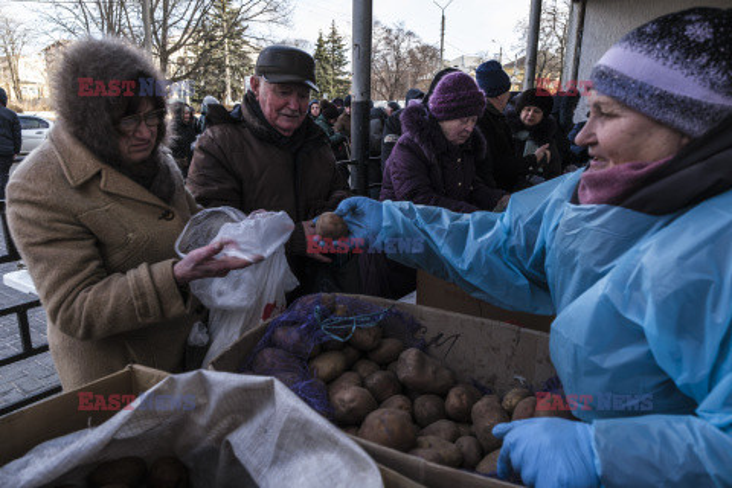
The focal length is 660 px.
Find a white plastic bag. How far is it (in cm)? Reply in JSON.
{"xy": [243, 284], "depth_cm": 152.4}
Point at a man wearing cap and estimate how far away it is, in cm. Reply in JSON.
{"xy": [276, 162], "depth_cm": 186.5}
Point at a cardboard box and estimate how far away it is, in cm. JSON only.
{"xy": [471, 304], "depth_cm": 182.7}
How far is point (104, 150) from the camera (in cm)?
136.5
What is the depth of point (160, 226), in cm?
145.7
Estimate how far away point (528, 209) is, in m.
1.472
